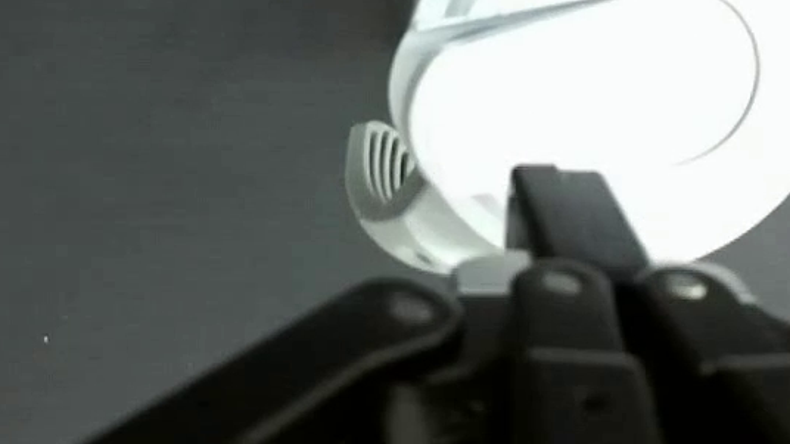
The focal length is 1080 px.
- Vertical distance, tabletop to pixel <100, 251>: 0.0 centimeters.
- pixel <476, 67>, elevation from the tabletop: 24.7 centimeters.
